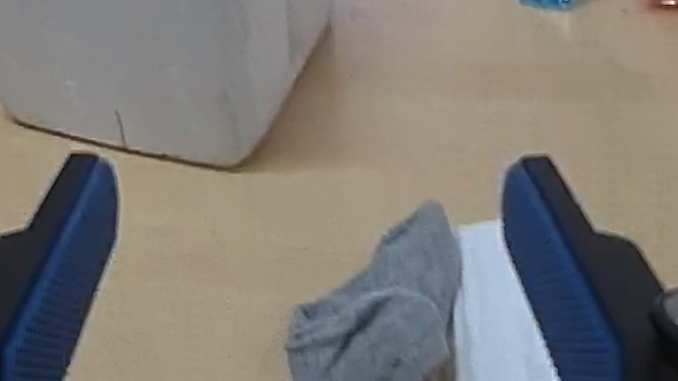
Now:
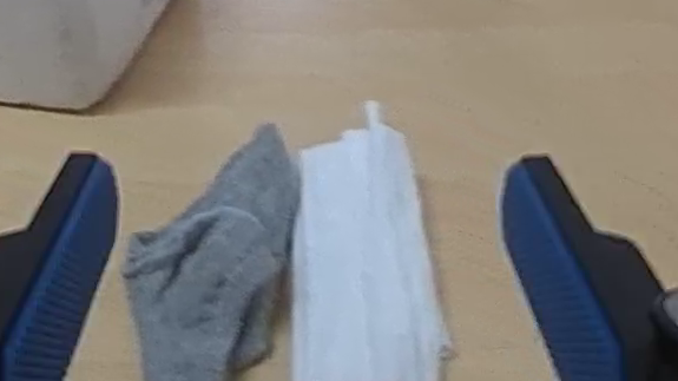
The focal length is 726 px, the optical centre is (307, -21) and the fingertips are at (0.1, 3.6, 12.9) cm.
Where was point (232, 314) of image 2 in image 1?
out of view
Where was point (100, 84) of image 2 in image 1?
[248, 142]
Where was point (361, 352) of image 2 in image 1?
out of view
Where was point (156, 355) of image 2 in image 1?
out of view
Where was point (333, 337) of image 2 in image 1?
out of view
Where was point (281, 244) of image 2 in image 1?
[445, 323]
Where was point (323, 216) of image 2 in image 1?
[485, 296]
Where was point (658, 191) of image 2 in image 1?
out of view
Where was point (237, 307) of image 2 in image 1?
out of view
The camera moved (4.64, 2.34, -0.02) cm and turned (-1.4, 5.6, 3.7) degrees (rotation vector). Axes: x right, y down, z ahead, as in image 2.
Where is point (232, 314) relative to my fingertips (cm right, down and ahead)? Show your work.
In image 1: out of view, so can't triangulate
Depth by eye ≈ 22.8 cm
Right of the camera ≈ -2.5 cm
Down from the camera ≈ 11.4 cm
Offset = (right, down, depth) − fingertips = (-2.5, 11.4, 22.8) − (0.1, 3.6, 12.9) = (-2.6, 7.8, 9.9) cm
Between the fingers? no
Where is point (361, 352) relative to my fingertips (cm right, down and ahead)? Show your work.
In image 1: out of view, so can't triangulate
Depth by eye ≈ 21.9 cm
Right of the camera ≈ 1.8 cm
Down from the camera ≈ 12.4 cm
Offset = (right, down, depth) − fingertips = (1.8, 12.4, 21.9) − (0.1, 3.6, 12.9) = (1.7, 8.8, 9.0) cm
Between the fingers? no
